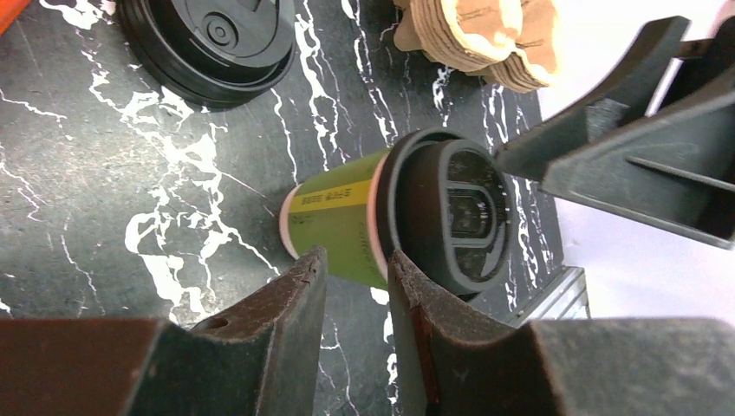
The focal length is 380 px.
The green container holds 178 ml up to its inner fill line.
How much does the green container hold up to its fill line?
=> It holds 178 ml up to its fill line.
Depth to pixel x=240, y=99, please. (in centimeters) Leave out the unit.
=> 21.1
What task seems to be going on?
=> The gripper seems to be putting a black lid on a green cup.
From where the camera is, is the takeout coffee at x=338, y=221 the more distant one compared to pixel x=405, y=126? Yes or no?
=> No.
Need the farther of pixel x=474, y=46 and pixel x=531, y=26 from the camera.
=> pixel x=531, y=26
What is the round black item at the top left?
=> Lid
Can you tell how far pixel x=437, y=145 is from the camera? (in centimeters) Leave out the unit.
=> 16.8
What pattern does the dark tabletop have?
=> It has white, marble-like veins.
